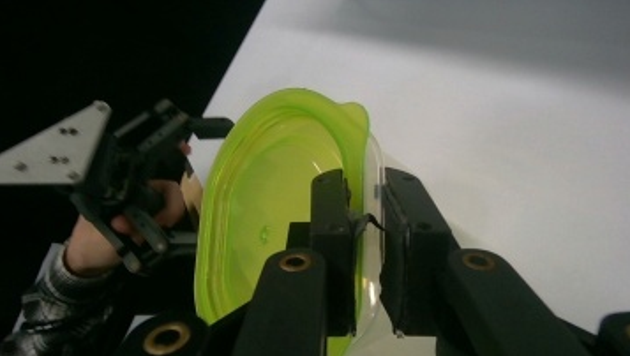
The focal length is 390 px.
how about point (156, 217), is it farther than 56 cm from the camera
No

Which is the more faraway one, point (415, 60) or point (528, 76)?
point (415, 60)

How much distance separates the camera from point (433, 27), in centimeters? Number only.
24.2

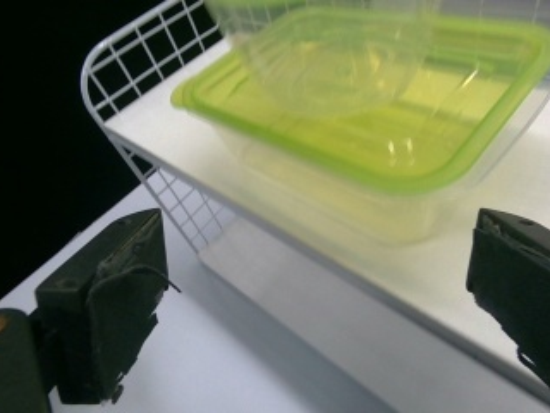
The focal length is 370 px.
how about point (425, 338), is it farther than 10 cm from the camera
Yes

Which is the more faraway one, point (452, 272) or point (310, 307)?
point (310, 307)

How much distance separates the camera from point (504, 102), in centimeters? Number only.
12.9

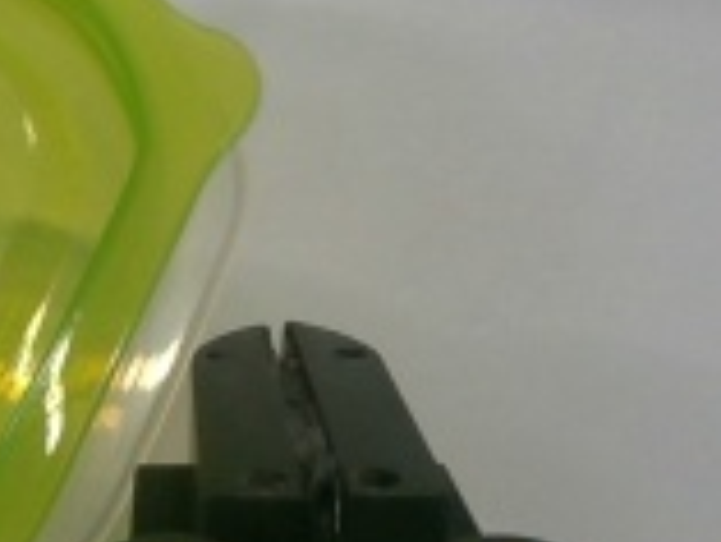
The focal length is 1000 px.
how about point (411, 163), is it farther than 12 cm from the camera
Yes

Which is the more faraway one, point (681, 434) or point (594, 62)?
point (594, 62)

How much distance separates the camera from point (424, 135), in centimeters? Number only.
17.6

